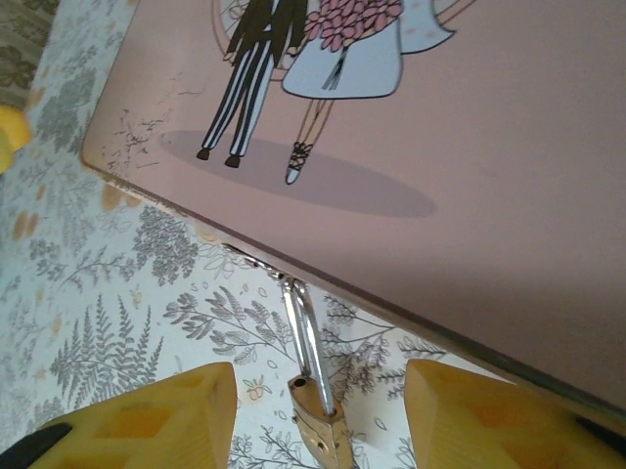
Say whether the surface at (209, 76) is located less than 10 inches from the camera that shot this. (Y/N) Y
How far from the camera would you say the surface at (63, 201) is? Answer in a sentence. From where the picture was taken, the surface at (63, 201) is about 15.4 inches away.
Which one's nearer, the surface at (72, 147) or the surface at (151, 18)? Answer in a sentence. In this photo, of the surface at (72, 147) and the surface at (151, 18), the one closer to the camera is the surface at (151, 18).
